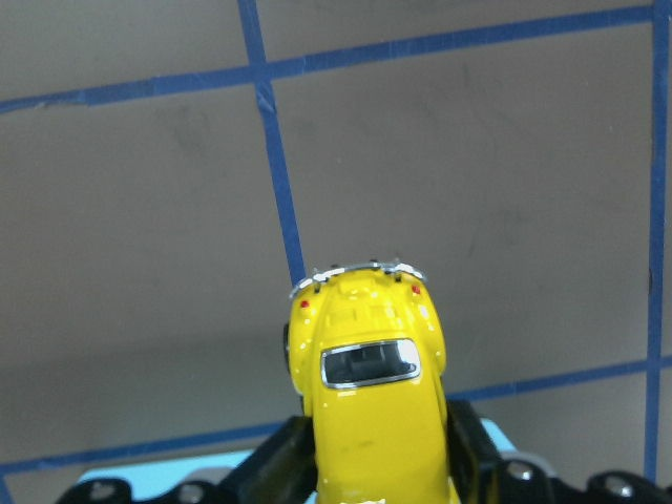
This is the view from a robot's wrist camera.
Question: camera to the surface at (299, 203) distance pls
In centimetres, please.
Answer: Maybe 34.2 centimetres.

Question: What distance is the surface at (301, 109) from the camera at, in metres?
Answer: It's 0.326 metres away.

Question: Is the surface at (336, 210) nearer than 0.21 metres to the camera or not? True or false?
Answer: false

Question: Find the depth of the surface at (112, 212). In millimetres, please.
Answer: I'd estimate 342 millimetres.

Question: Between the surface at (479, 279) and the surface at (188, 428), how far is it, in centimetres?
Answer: Straight line: 25.1 centimetres.

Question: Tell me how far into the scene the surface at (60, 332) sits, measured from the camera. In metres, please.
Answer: The camera is 0.363 metres from the surface at (60, 332).

